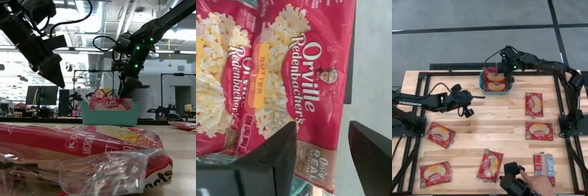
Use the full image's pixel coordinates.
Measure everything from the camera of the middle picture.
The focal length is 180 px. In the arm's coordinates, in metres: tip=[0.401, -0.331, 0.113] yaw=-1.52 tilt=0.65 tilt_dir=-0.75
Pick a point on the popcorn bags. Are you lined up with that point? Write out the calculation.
Popcorn bags: at (255, 81)
Spot straight below the gripper: (303, 126)
Error right in the image ~ -0.027 m
Error up in the image ~ 0.038 m
Image right, in the arm's axes = (cos(yaw), sin(yaw)) = (cos(-1.52), sin(-1.52)) = (0.051, -0.999)
Image up, in the arm's axes = (-sin(yaw), cos(yaw)) = (0.999, 0.051)
Move = error right * image right + error up * image up = -0.027 * (0.051, -0.999) + 0.038 * (0.999, 0.051) = (0.037, 0.029) m
New position = tip + move = (0.401, -0.331) + (0.037, 0.029) = (0.438, -0.302) m
Distance to move = sqrt(0.037**2 + 0.029**2) = 0.047 m
Lined up (within 0.02 m)? 0.047 >= 0.02, so no
